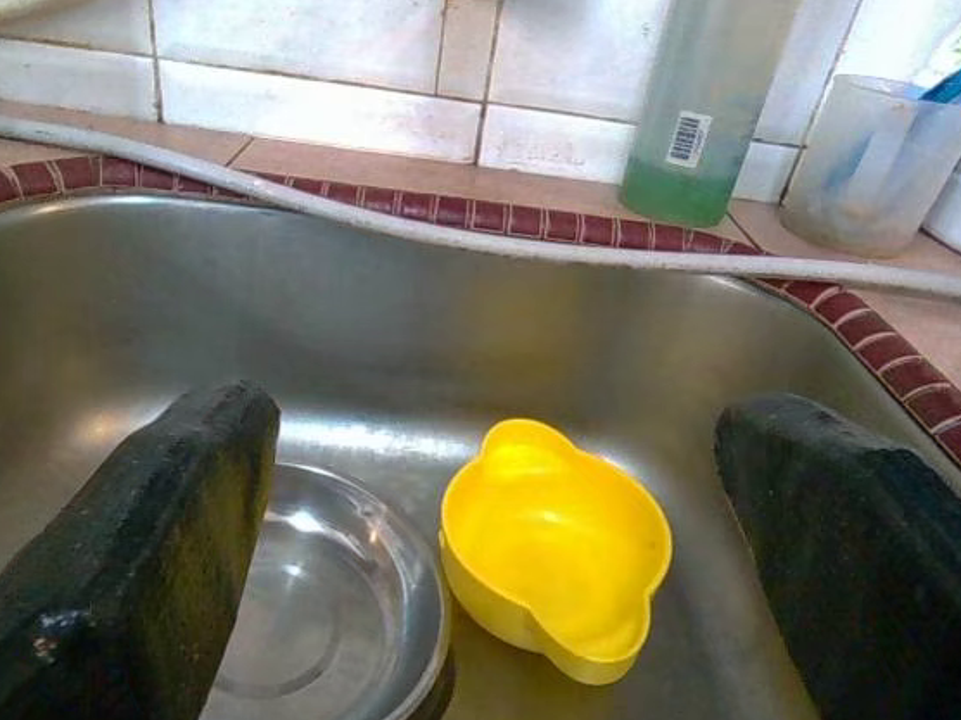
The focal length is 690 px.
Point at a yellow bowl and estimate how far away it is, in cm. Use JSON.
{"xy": [555, 544], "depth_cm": 34.4}
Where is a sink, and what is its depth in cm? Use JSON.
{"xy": [90, 311], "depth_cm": 34.4}
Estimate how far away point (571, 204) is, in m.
0.392
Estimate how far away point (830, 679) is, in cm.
7.5
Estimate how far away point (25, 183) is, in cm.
32.3
